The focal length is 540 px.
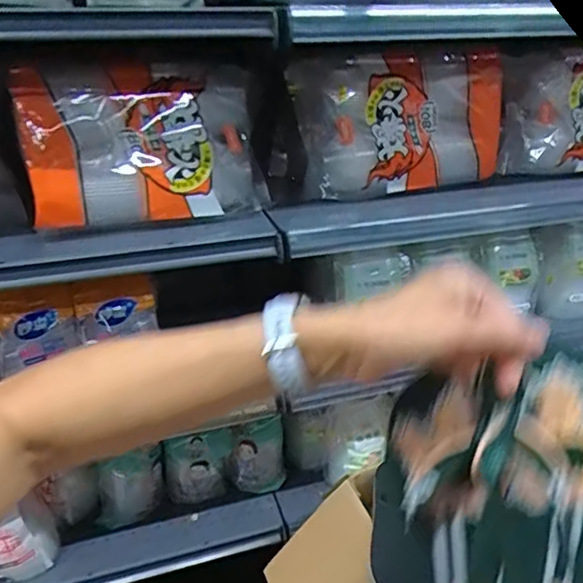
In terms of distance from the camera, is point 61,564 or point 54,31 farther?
point 61,564

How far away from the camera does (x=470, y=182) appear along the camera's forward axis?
0.932 m

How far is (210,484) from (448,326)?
91.7 centimetres

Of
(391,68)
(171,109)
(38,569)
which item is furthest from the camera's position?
(38,569)

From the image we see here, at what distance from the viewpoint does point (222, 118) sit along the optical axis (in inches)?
30.25

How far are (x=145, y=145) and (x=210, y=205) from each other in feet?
0.395

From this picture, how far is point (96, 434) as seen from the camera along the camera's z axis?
31.7 centimetres

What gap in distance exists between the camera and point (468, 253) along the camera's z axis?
1.001 metres

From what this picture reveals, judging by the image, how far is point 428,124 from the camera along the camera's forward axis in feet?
2.833

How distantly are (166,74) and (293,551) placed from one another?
28.93 inches

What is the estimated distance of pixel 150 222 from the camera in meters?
0.783

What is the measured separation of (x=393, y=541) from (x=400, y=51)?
690 mm

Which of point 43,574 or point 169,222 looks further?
point 43,574

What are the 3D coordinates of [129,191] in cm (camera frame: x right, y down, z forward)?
(-23.0, -14.3, 77.3)

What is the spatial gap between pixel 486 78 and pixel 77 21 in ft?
2.023

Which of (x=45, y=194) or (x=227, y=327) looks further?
(x=45, y=194)

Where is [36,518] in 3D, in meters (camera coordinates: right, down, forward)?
(-0.479, 0.425, 1.021)

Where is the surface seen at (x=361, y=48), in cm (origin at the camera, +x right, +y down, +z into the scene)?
(10.1, -35.5, 79.2)

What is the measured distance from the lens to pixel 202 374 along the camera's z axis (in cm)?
31.9

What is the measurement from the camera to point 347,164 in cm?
85.2

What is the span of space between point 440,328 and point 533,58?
80.8 cm

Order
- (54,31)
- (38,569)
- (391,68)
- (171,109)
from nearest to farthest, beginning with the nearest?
1. (54,31)
2. (171,109)
3. (391,68)
4. (38,569)

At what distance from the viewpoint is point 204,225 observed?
79.5 cm
